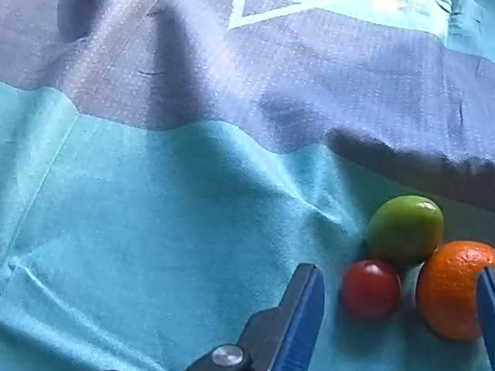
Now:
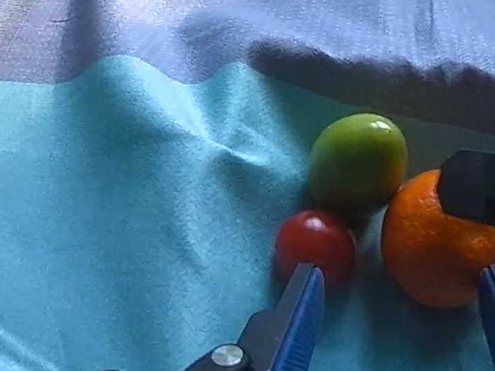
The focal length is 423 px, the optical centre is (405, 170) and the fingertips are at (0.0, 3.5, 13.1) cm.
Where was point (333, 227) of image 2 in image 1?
[386, 273]
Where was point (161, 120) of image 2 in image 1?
[265, 181]
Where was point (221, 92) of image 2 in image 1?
[308, 165]
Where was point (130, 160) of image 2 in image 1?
[234, 208]
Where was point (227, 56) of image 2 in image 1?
[311, 137]
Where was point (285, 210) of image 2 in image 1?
[349, 258]
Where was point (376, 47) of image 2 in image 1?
[420, 141]
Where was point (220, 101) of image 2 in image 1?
[308, 172]
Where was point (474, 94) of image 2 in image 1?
[491, 184]
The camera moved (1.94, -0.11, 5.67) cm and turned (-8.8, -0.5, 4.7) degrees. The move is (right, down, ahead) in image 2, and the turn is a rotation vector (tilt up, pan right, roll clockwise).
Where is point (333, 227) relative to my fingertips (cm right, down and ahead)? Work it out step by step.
Match in image 1: (386, 273)
Lens distortion: small
Without the rotation = (386, 273) rotated by (8.8, 0.5, -4.7) degrees = (396, 207)
Disparity in x = 396 − 333 = 63 px
Pixels from centre = 396 − 405 = -9 px
Depth = (focal length × move right − pixels from centre × move ahead) / disparity = (423 × 1.94 − (-9) × 5.67) / 63 = (820.62 − (-51.03)) / 63 = 871.65 / 63 = 13.8 cm
Right of the camera = (x − centre x) × depth / focal length = (333 − 405) × 13.8 / 423 = -2.3 cm
Down from the camera = (y − centre y) × depth / focal length = (227 − 170) × 13.8 / 423 = 1.9 cm
Offset = (right, down, depth) − fingertips = (-2.3, 1.9, 13.8) − (0.0, 3.5, 13.1) = (-2.3, -1.6, 0.7) cm
Would the fingertips close on that exact spot? maybe
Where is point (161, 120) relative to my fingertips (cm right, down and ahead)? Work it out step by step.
Match in image 1: (265, 181)
Lens distortion: too large to triangulate
Depth by eye ≈ 12.1 cm
Right of the camera ≈ -7.9 cm
Down from the camera ≈ -1.6 cm
Offset = (right, down, depth) − fingertips = (-7.9, -1.6, 12.1) − (0.0, 3.5, 13.1) = (-7.9, -5.1, -1.0) cm
Would the fingertips close on that exact spot? no
